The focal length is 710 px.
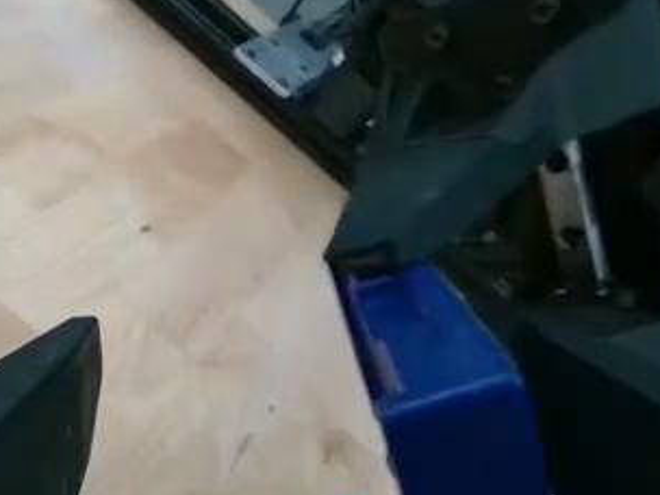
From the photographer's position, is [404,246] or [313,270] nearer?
[404,246]

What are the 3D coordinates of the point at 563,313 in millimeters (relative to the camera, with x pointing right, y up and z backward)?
(52, -15, -167)

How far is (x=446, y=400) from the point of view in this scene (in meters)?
0.08

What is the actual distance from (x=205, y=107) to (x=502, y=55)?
32.1 centimetres

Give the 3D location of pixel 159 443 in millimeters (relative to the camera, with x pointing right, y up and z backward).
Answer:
(-63, -72, -254)

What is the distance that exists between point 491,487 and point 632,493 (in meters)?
0.02

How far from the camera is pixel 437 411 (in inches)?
3.06

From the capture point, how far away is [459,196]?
12.2 centimetres

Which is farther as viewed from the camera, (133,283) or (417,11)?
(133,283)

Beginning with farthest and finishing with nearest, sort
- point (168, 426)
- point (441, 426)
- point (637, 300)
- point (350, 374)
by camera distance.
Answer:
1. point (350, 374)
2. point (168, 426)
3. point (637, 300)
4. point (441, 426)

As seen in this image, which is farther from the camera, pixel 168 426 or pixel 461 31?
pixel 168 426

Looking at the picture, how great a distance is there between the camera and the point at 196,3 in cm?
51.8

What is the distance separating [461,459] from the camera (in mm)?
79

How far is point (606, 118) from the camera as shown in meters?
0.14

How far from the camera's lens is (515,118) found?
0.437 ft

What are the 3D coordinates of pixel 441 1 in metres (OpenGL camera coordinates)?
(0.024, 0.054, -0.156)

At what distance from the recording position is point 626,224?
0.574 ft

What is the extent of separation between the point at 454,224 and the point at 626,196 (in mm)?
70

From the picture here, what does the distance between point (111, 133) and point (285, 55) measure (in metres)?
0.20

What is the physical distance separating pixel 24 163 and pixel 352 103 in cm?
25.8

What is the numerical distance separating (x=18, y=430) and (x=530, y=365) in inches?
2.71

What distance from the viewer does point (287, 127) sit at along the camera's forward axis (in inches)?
19.33

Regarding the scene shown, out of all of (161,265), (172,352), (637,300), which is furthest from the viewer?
(161,265)
